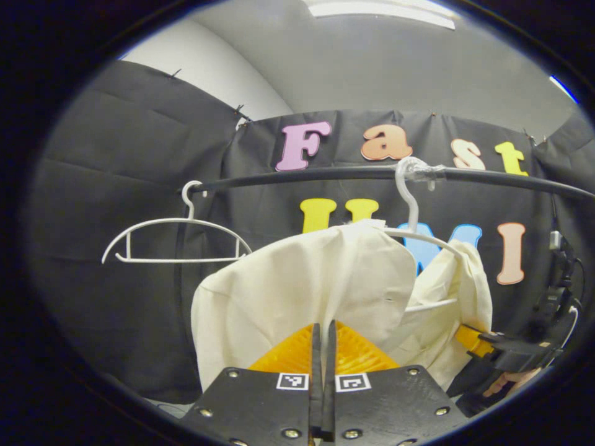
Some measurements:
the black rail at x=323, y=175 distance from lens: 26.4 cm.
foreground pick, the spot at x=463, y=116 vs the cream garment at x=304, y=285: The cream garment at x=304, y=285.
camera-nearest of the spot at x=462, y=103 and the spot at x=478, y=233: The spot at x=478, y=233.
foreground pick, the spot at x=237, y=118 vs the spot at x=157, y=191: The spot at x=157, y=191.
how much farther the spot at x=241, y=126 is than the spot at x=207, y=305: 110.9 cm.
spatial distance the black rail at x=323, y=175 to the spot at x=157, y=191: 92.1 cm.
